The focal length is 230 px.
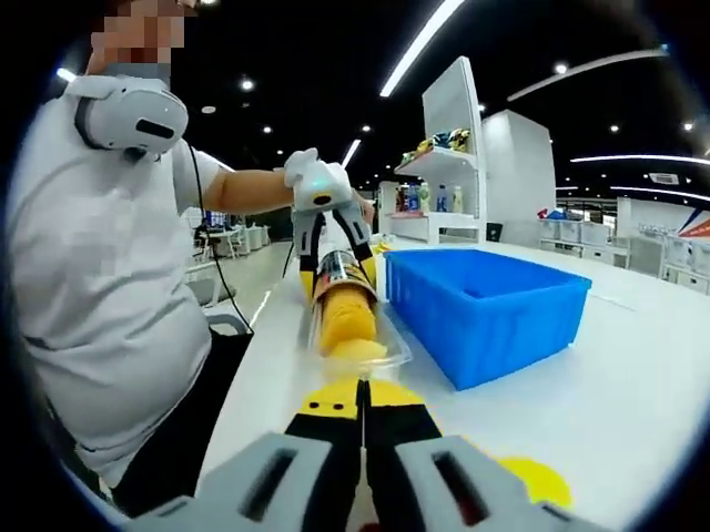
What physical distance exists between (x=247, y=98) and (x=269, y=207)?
363.1 cm

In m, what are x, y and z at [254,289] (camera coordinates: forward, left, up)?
(3.076, 1.608, -0.331)

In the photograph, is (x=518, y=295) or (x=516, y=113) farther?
(x=516, y=113)

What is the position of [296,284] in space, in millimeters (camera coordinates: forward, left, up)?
(440, 136, -34)

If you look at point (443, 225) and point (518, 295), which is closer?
point (518, 295)

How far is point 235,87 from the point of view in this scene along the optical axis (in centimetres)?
216.8

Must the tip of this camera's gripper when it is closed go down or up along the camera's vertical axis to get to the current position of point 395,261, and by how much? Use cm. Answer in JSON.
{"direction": "up", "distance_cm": 6.2}

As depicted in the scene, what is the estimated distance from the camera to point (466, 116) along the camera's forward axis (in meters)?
1.159

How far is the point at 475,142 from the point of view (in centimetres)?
114.0

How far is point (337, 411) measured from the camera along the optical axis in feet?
0.239

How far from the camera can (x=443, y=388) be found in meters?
0.150

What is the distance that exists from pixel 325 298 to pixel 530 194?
3220mm

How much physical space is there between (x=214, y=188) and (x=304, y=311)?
0.325 m

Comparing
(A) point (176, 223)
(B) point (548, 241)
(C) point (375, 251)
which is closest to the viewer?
(A) point (176, 223)

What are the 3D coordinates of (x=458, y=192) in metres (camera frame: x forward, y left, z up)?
(1.274, -0.548, 0.445)

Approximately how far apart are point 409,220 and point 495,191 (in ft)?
6.690

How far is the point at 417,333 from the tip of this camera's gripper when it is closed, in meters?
0.108

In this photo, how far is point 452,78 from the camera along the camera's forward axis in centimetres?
118.4

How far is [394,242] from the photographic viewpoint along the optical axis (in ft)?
4.026

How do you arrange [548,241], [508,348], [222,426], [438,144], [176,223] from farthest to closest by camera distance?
[548,241] → [438,144] → [176,223] → [508,348] → [222,426]

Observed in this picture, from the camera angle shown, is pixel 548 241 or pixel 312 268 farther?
pixel 548 241

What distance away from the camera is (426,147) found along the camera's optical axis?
121.9cm

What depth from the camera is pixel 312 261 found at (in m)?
0.316

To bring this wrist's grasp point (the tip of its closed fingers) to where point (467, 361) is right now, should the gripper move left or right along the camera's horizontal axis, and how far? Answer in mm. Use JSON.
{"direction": "right", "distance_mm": 56}

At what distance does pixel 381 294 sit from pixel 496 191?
2.994m

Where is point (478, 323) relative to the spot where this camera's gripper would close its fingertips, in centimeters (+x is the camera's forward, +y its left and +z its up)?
(0.1, -5.7, 2.1)

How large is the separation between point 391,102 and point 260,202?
3602mm
